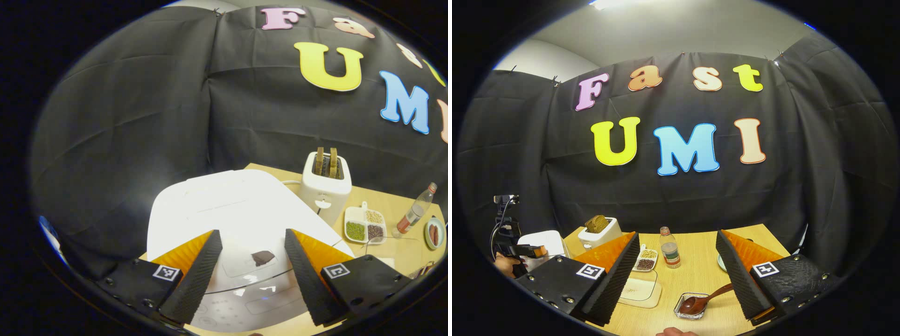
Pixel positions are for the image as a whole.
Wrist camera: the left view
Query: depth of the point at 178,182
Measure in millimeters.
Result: I'd say 684 mm.
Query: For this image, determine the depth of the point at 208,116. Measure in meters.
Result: It's about 0.685 m away.
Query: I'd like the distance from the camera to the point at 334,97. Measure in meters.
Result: 0.375 m.
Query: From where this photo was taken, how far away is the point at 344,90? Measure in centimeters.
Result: That's 33.2 cm.
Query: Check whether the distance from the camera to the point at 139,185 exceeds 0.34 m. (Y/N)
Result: Y
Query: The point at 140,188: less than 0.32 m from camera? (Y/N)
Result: N
